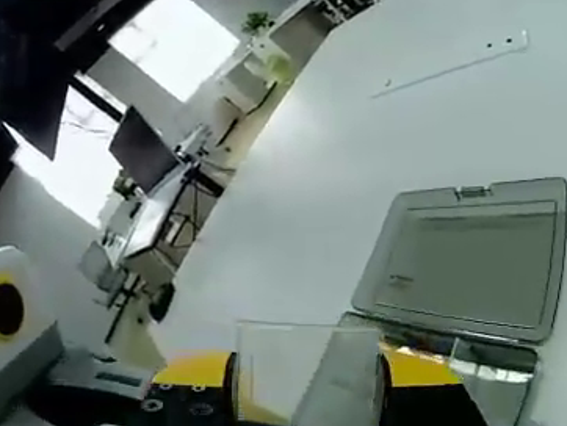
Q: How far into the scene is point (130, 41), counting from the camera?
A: approx. 3.98 metres
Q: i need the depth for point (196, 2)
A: approx. 4.31 metres
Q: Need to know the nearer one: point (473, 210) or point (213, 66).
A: point (473, 210)
